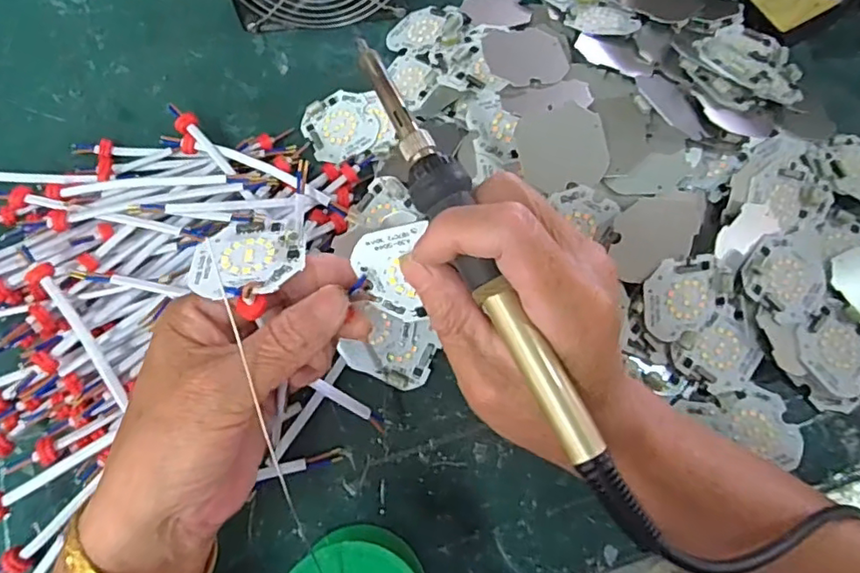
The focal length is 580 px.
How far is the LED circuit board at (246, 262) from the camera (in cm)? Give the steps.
Edges: (189, 267), (306, 257)
Real size ≈ 4.9 cm
Size in pixels = √((306 − 189)² + (267 − 257)²) = 117 px
Depth = focal length × real size / size in pixels = 580 × 4.9 / 117 = 24.3 cm
